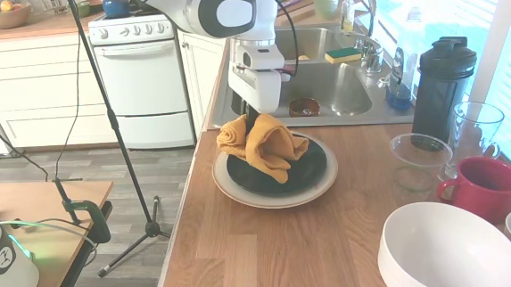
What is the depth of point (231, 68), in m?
0.78
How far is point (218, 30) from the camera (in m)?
0.59
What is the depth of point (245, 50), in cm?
64.7
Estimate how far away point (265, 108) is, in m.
0.64
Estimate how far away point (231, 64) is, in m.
0.78
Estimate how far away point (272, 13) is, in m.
0.64
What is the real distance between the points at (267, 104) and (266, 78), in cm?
4.7
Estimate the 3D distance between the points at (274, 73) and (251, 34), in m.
0.08
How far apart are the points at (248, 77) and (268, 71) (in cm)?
6.5
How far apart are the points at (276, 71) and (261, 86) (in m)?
0.04
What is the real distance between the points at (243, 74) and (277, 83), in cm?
10.7
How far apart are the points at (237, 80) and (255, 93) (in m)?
0.10
